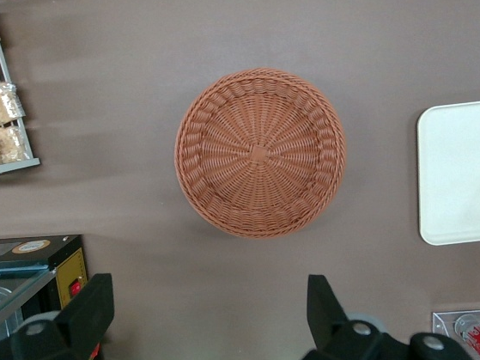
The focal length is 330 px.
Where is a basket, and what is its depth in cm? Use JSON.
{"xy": [261, 150], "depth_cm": 61.0}
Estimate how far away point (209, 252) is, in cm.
66.4
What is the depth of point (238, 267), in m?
0.67
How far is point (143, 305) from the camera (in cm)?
68.8
